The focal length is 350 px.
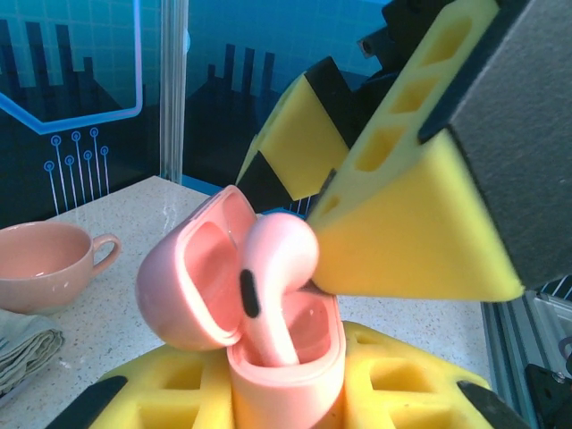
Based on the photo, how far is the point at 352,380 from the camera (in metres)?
0.061

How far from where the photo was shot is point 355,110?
0.161 metres

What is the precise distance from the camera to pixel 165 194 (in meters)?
0.726

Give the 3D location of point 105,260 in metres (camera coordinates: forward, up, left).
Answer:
(0.462, -0.062, 0.242)

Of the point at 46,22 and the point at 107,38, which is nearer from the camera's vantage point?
the point at 46,22

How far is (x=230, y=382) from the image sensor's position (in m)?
0.061

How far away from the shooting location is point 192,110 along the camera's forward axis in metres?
0.765

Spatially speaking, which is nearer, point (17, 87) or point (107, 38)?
point (17, 87)

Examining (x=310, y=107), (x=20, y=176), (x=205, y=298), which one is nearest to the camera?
(x=205, y=298)

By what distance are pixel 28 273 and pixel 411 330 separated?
20.10 inches

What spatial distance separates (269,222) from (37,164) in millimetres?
625

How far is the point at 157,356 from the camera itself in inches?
2.73

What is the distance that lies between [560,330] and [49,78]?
880mm

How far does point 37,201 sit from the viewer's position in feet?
1.851

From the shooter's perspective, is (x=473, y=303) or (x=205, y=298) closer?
(x=205, y=298)

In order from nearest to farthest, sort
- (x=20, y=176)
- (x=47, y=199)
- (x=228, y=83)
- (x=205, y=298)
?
(x=205, y=298) → (x=20, y=176) → (x=47, y=199) → (x=228, y=83)

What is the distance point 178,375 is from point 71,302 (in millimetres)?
429

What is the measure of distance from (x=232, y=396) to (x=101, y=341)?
40.3cm

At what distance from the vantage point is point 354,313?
50.0 centimetres

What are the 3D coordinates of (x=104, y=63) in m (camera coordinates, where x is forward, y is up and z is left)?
(0.596, 0.261, 0.314)

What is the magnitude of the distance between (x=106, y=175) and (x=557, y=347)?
815 millimetres

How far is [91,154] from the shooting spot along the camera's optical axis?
2.072 ft

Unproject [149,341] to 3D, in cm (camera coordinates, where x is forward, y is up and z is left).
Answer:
(40.2, -14.9, 15.9)
